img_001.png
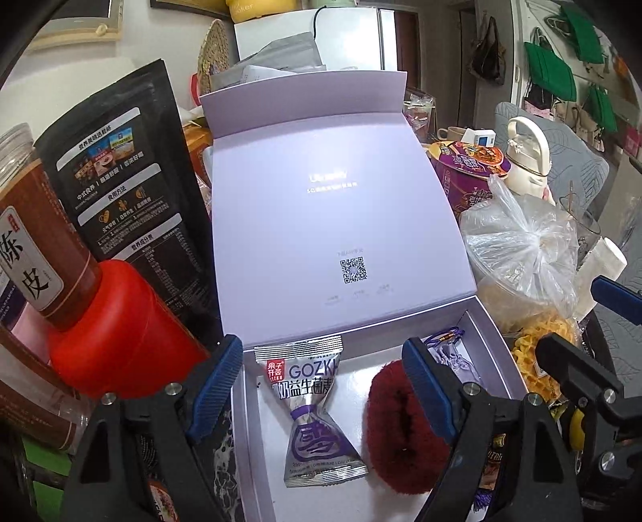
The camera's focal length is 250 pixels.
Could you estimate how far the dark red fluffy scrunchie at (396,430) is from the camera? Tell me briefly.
Maybe 14 centimetres.
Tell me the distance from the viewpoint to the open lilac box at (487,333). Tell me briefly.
Its depth is about 18 centimetres.
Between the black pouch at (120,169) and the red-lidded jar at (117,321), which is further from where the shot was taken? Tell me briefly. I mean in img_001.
It would be the black pouch.
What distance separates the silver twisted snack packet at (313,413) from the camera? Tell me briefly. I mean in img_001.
15 centimetres.
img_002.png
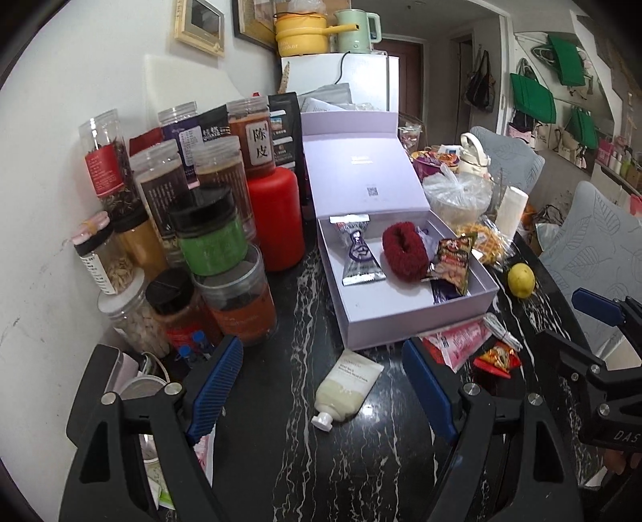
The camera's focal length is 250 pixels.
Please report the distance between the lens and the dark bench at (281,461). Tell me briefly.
About 19 centimetres.
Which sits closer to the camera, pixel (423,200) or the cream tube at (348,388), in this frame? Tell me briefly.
That would be the cream tube at (348,388).
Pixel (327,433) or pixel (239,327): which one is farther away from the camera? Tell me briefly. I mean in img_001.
Farther: pixel (239,327)
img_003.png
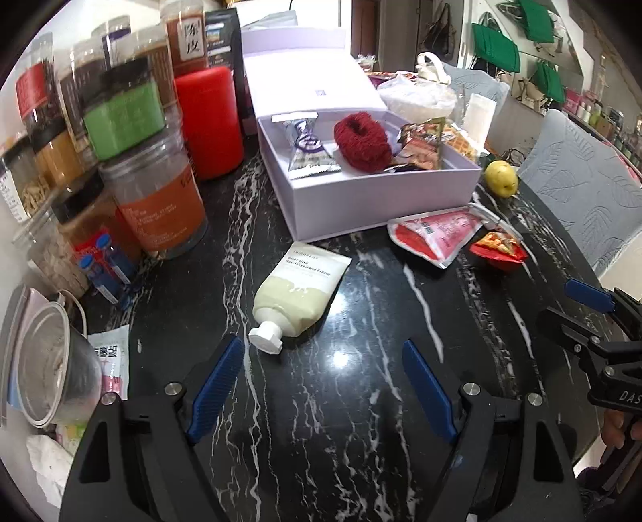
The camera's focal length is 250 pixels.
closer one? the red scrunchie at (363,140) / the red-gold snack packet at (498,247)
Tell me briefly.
The red-gold snack packet sits closer.
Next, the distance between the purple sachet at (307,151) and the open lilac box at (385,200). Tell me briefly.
I get 13 centimetres.
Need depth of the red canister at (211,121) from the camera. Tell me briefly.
Close to 24 centimetres.
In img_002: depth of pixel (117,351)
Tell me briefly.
The camera is 20 centimetres from pixel (117,351).
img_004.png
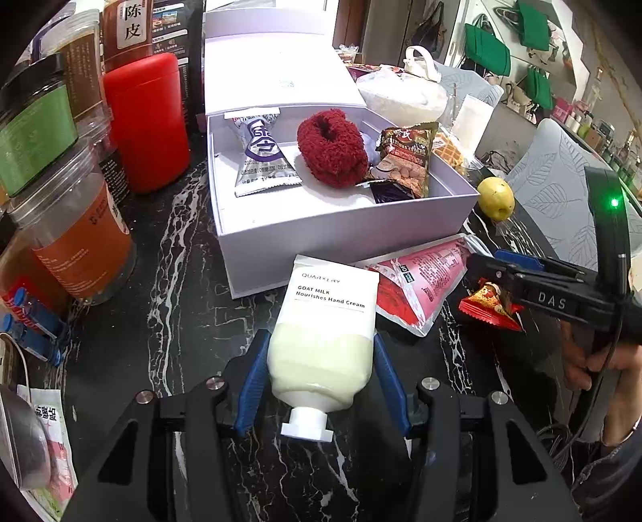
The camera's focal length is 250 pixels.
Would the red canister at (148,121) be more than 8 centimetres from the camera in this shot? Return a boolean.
True
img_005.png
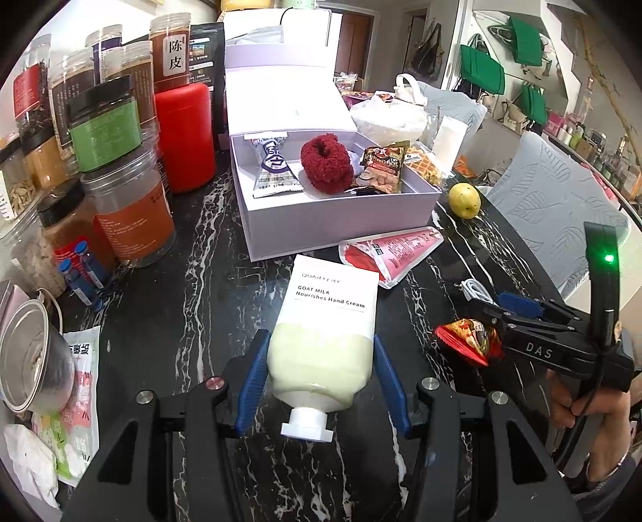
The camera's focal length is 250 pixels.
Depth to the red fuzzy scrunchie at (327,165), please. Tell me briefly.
Somewhere near 29 centimetres.
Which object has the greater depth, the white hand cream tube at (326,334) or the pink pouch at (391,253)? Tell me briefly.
the pink pouch
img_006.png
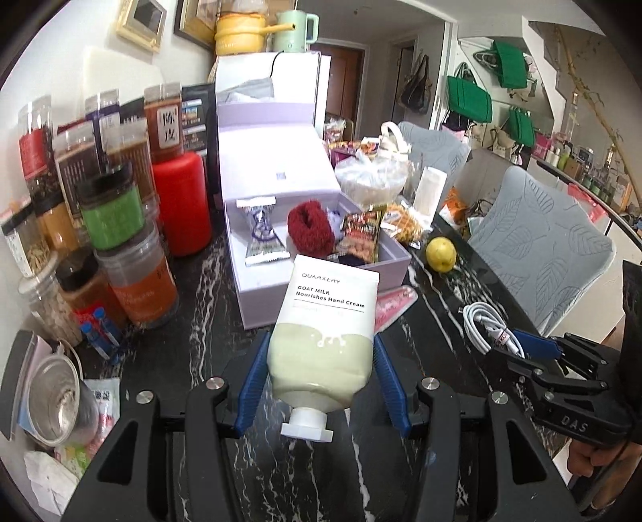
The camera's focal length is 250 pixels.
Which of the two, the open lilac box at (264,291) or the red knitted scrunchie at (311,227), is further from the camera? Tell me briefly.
Farther: the red knitted scrunchie
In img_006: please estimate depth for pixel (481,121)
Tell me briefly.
141 centimetres.
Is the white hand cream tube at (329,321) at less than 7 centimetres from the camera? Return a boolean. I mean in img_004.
False
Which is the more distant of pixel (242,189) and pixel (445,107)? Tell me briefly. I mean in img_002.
It's pixel (445,107).
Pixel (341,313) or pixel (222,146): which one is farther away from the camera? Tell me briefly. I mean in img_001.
Pixel (222,146) is the more distant one.
